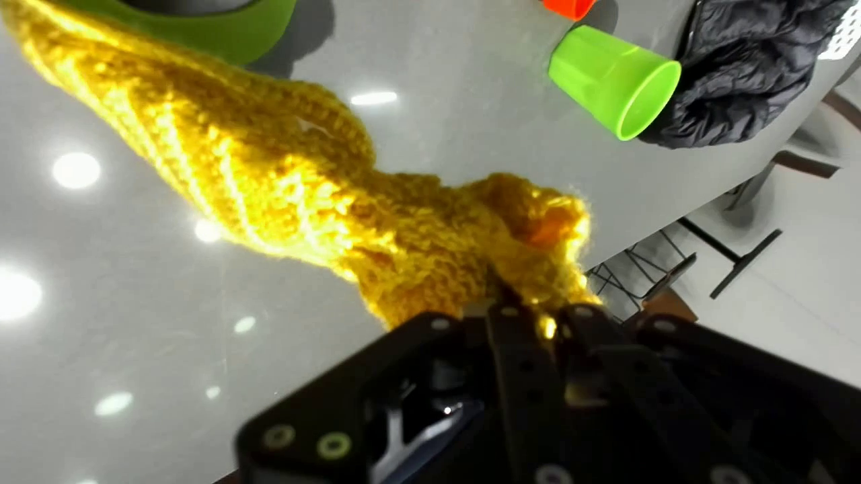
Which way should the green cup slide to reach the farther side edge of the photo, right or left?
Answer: left
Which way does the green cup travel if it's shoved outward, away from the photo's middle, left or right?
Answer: right
